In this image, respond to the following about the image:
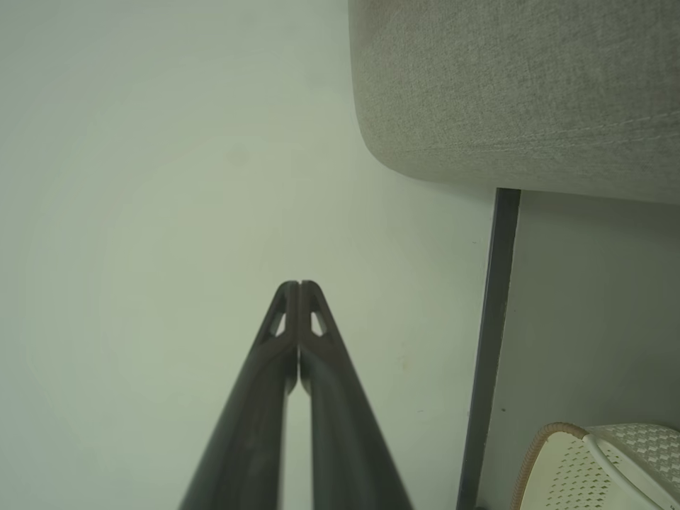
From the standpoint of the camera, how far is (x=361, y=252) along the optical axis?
24.64 inches

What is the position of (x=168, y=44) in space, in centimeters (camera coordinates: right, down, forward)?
(-24.2, -29.8, 48.2)

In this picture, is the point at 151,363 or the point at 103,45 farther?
the point at 151,363

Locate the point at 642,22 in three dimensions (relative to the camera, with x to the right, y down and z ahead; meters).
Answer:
(0.103, -0.080, 0.123)

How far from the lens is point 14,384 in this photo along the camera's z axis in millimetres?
531

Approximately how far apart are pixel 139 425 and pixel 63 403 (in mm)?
139

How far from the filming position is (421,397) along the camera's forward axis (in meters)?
0.73

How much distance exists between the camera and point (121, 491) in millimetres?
626

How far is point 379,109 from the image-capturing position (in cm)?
37.1

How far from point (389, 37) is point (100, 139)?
0.43m

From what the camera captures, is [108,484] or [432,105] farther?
[108,484]

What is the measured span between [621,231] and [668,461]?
0.927ft

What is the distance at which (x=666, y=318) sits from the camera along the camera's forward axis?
426 mm

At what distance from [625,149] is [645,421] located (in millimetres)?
485

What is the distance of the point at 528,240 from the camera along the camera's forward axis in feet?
2.10

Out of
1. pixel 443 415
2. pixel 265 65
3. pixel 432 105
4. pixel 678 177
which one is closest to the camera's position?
pixel 678 177

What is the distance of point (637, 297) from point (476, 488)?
2.004 feet

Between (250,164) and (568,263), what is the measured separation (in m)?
0.53

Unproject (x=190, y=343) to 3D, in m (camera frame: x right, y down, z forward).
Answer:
(-0.269, 0.159, 0.592)

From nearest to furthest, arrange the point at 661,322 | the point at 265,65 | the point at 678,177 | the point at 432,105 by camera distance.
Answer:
the point at 678,177, the point at 432,105, the point at 661,322, the point at 265,65

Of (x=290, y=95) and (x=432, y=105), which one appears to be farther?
(x=290, y=95)

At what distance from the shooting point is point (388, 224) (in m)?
0.62

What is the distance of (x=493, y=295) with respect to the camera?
701 mm
